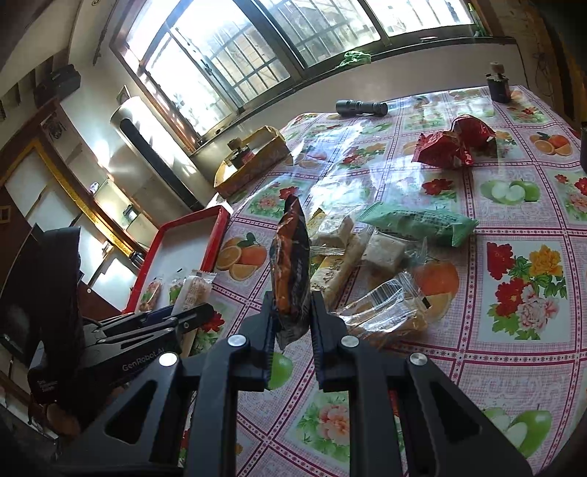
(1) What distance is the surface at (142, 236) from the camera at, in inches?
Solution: 73.2 in
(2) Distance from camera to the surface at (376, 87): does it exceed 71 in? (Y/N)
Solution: N
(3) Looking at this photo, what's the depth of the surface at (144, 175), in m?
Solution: 1.800 m
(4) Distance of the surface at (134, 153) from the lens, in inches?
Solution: 63.8 in
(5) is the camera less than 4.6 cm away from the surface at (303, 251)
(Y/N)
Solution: N
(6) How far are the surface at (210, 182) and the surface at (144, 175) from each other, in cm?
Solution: 70.4 cm
